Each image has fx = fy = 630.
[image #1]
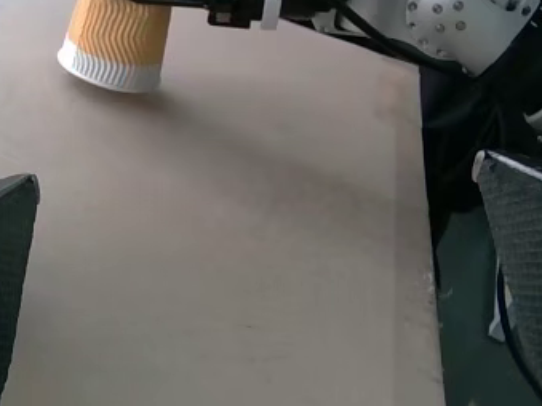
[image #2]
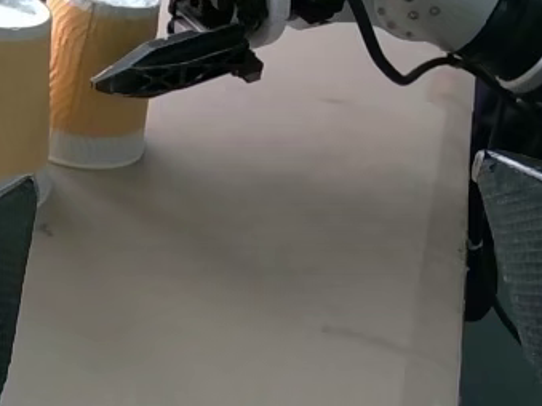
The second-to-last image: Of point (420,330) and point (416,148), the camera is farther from point (416,148).
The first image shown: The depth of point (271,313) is 29.4 centimetres.
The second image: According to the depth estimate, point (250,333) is 26.4 centimetres from the camera.
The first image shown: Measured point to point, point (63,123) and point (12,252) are 29.5 centimetres apart.
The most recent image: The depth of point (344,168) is 40.9 centimetres.
